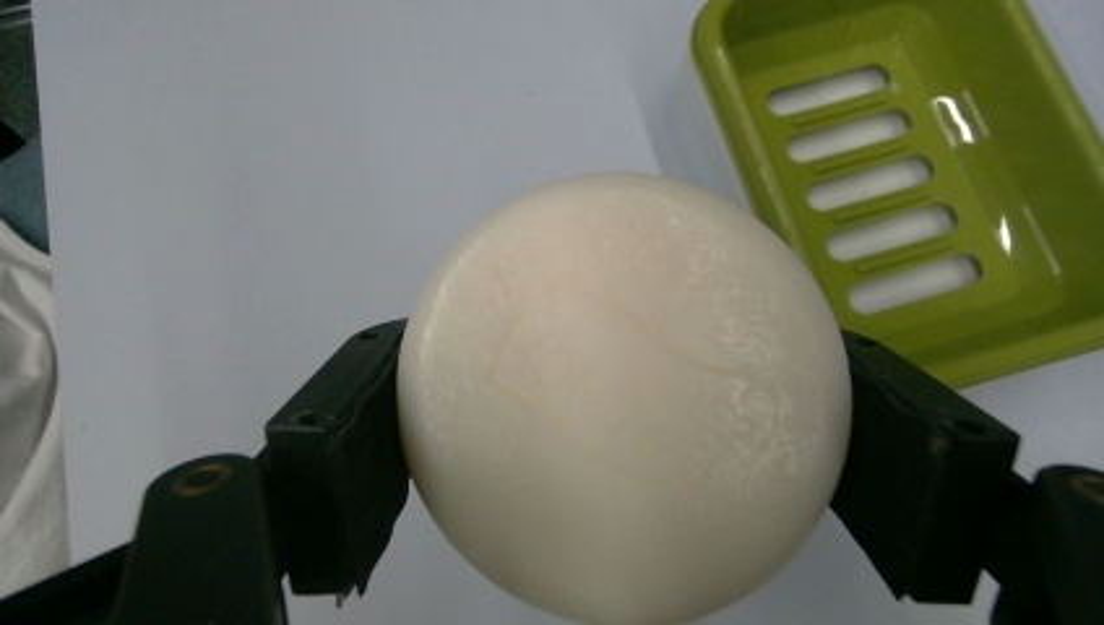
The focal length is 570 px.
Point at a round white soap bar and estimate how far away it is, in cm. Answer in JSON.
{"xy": [626, 386], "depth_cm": 6.9}
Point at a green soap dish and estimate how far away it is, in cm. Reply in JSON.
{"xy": [915, 139], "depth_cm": 18.0}
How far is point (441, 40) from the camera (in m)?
0.208
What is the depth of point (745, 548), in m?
0.068
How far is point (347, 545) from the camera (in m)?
0.066
